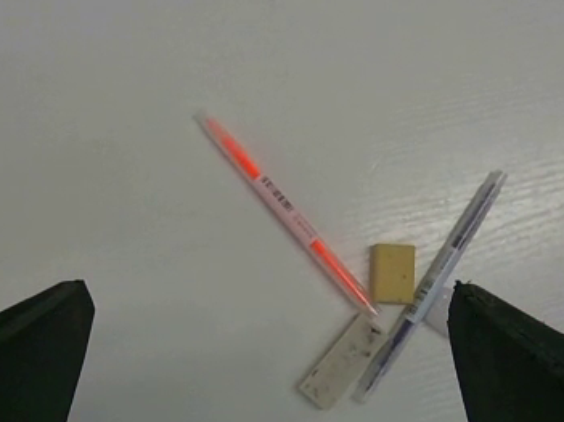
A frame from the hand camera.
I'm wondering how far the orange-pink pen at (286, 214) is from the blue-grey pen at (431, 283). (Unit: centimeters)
About 9.0 cm, straight-line.
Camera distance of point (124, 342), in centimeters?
Around 35.2 cm.
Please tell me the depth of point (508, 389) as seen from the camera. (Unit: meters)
Somewhere near 0.108 m.
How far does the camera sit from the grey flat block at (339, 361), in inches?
Somewhere near 13.7 in.
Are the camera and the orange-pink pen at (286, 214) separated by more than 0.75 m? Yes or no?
no
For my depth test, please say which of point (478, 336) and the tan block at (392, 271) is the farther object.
Farther: the tan block at (392, 271)
